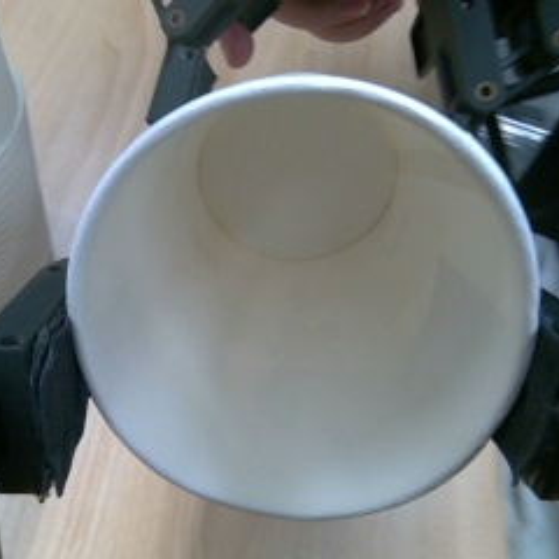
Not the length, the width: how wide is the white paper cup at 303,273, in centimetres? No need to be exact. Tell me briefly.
Close to 7 centimetres.

